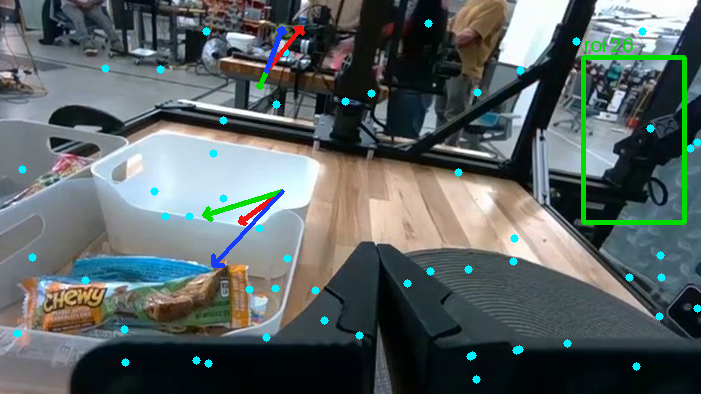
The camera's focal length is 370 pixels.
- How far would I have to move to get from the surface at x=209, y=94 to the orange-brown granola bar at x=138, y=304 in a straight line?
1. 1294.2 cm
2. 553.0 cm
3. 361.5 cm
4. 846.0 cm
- 3
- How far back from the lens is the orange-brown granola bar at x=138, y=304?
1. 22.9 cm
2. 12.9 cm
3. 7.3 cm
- 1
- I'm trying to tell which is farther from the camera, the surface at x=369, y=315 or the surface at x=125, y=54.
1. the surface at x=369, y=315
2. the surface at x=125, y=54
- 2
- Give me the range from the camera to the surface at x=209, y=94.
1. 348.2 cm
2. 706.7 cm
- 1
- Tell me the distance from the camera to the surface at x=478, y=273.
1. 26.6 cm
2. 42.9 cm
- 2
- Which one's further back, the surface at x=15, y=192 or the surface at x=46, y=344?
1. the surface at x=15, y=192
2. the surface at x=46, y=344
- 1
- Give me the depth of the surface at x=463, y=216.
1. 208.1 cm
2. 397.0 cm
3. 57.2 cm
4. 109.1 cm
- 3
